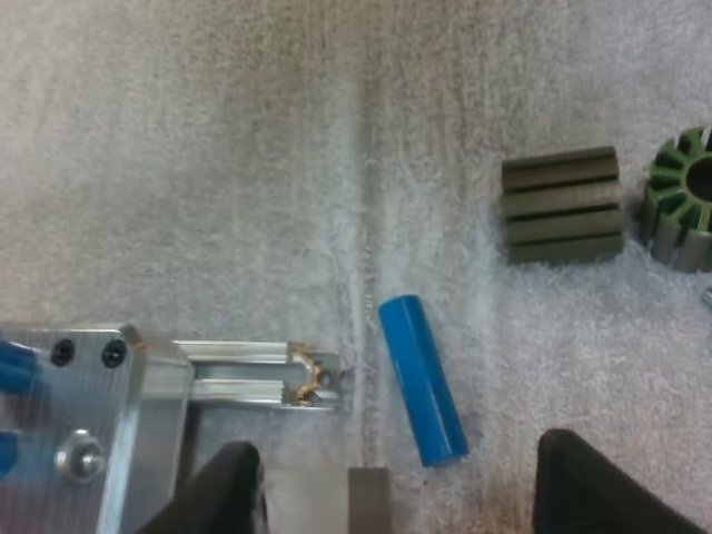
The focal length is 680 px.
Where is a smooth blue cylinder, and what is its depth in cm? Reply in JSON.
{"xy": [441, 439], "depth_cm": 24.6}
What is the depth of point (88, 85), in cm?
37.1
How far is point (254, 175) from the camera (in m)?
0.32
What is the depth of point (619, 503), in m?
0.08
